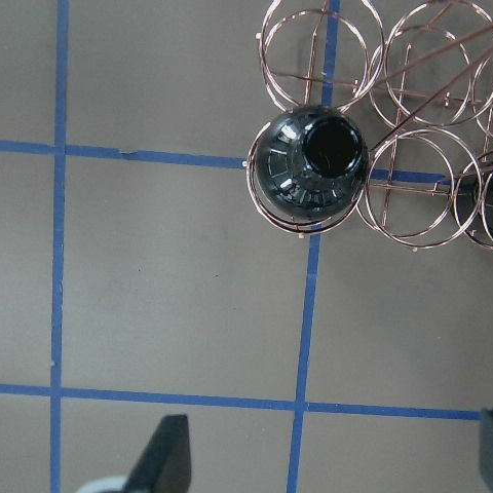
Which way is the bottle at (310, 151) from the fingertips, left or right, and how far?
left 0.6cm
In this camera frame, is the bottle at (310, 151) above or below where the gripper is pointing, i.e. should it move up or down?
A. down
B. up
B
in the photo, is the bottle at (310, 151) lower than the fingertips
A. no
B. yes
A
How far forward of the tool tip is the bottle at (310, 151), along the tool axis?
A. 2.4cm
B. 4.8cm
B
